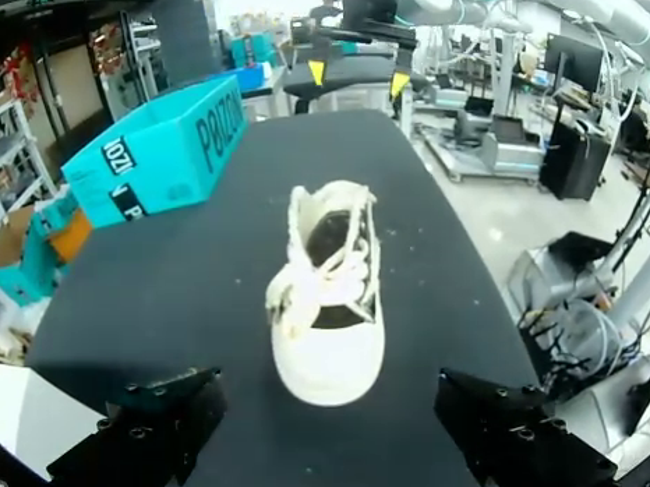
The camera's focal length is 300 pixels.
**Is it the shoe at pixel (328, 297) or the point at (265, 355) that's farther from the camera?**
the point at (265, 355)

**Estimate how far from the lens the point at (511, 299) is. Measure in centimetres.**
about 99.2 cm

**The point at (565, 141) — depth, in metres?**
about 1.478 m

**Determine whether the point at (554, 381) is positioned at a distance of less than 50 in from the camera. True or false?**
true

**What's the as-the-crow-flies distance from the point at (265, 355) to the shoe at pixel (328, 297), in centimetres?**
about 9.3 cm

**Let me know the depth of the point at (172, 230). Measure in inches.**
about 16.8 in

